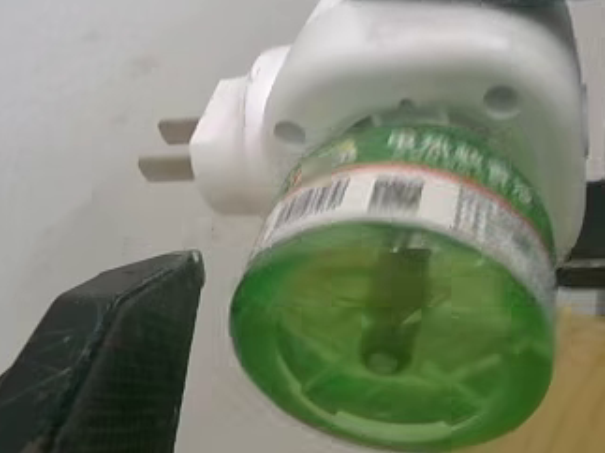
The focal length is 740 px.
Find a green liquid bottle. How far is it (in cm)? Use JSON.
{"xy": [394, 309], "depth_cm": 9.1}
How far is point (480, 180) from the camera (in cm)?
9.3
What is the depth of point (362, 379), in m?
0.097
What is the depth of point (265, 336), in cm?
9.7
